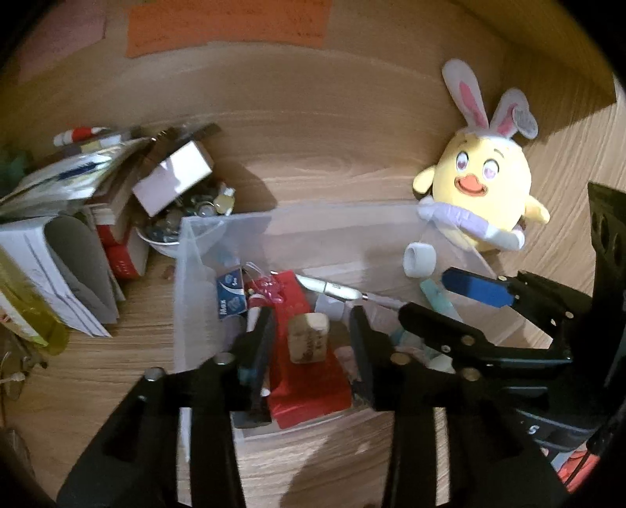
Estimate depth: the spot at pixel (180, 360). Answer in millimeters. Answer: 98
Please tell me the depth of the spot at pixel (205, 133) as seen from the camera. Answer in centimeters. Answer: 22.0
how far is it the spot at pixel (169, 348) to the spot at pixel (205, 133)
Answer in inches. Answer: 8.6
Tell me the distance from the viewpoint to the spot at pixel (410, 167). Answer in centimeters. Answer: 33.7
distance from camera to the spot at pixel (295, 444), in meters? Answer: 0.135
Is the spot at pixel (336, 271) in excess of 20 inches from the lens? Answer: no
